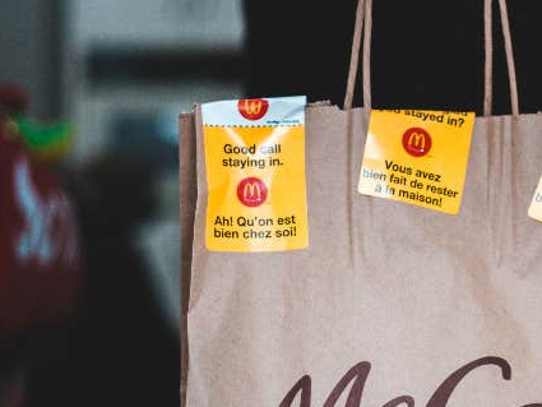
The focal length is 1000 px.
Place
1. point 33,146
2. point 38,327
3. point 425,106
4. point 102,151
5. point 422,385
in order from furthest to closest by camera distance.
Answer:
point 102,151 > point 33,146 > point 38,327 > point 425,106 > point 422,385

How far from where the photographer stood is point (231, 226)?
2.21 feet

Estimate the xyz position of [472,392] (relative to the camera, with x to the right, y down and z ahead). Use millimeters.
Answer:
(132, 124, 647)

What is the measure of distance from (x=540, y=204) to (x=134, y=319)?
159 centimetres

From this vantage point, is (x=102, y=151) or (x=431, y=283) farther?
(x=102, y=151)

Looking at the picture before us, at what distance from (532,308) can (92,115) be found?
3.19m

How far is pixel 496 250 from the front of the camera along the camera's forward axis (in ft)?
2.14

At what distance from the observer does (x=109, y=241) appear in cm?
219

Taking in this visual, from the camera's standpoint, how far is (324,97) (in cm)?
88

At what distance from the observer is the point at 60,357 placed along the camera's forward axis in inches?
64.7

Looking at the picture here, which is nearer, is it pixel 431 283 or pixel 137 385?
pixel 431 283

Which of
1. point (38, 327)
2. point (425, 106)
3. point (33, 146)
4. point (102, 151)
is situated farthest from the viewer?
point (102, 151)

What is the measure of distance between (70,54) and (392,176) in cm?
309

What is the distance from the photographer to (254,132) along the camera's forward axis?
2.23 ft

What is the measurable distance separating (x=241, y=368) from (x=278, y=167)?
134mm

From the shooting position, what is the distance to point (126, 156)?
2714 millimetres

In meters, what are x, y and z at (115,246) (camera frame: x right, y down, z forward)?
(-0.32, 0.09, 2.19)

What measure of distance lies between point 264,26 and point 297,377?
37cm

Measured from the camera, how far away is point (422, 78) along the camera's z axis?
0.88 meters

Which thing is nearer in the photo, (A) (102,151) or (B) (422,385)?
(B) (422,385)

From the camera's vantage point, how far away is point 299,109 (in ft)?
2.21

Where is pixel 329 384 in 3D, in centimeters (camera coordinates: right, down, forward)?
(4, 12, 66)

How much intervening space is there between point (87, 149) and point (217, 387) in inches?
123
